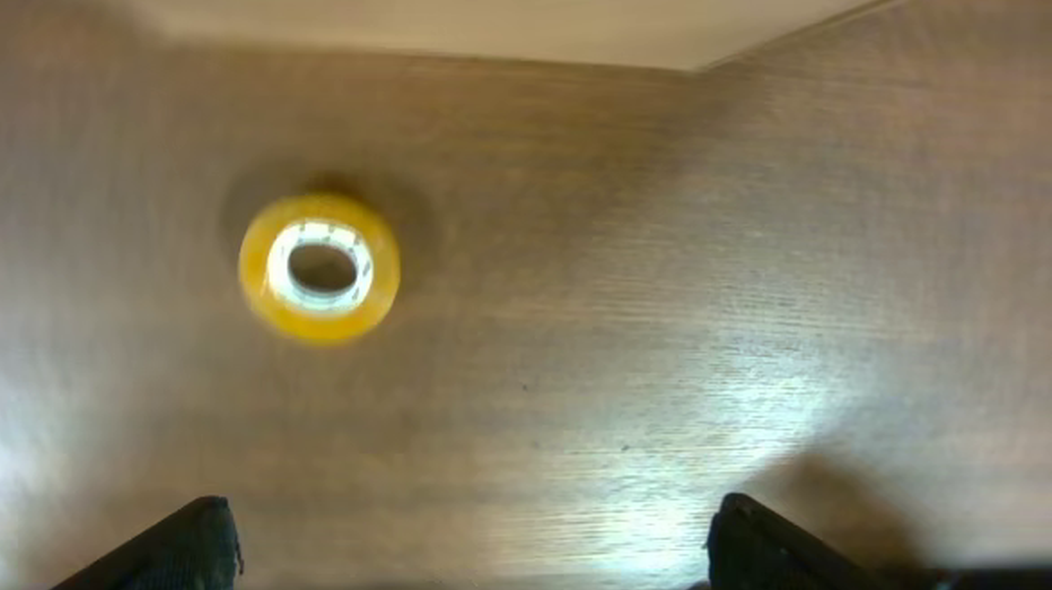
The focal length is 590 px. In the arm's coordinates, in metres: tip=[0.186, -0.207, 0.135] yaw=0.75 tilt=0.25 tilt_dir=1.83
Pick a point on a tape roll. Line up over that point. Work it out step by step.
Tape roll: pixel (324, 316)
Going straight down, the gripper lands at: (434, 318)
Error right in the image ≈ -0.041 m
Error up in the image ≈ 0.006 m
Image right, in the arm's axes = (cos(yaw), sin(yaw)) = (cos(0.75), sin(0.75)) = (0.732, 0.682)
Image up, in the arm's axes = (-sin(yaw), cos(yaw)) = (-0.682, 0.732)
Move = error right × image right + error up × image up = -0.041 × (0.732, 0.682) + 0.006 × (-0.682, 0.732) = (-0.034, -0.024) m
New position = tip + move = (0.186, -0.207) + (-0.034, -0.024) = (0.152, -0.231) m
Length of the move = √((-0.034)² + (-0.024)²) = 0.042 m
Lined up already (within 0.02 m)? 0.042 ≥ 0.02, so no
